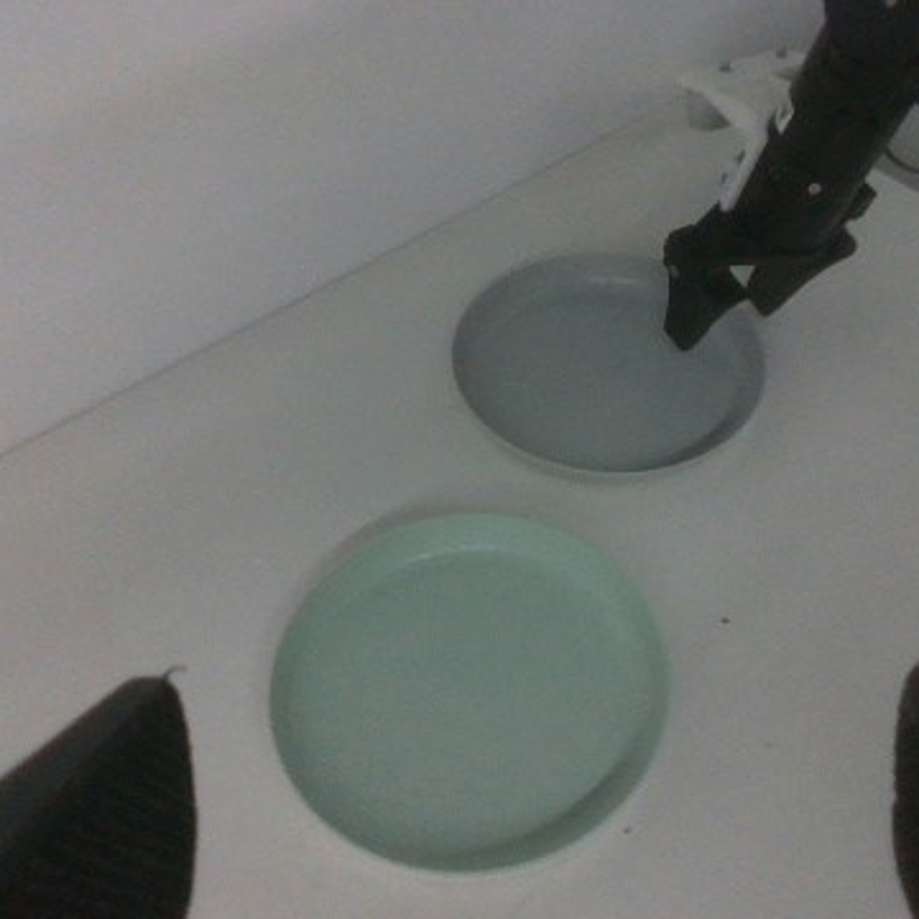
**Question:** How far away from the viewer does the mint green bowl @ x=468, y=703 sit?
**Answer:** 22 inches.

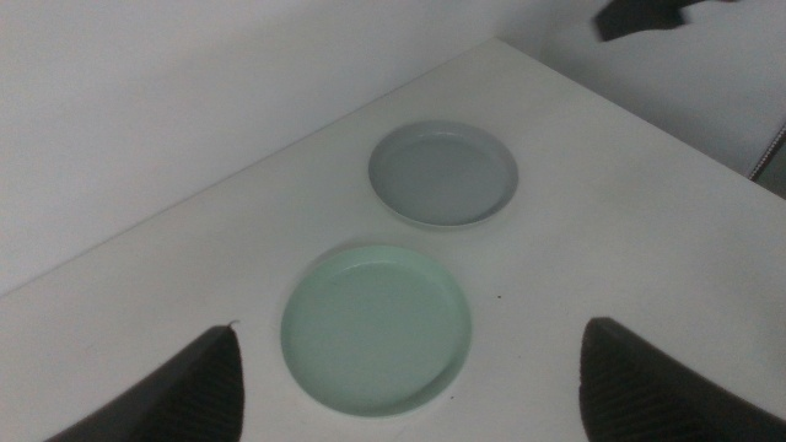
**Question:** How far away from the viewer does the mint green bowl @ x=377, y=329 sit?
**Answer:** 22 inches.

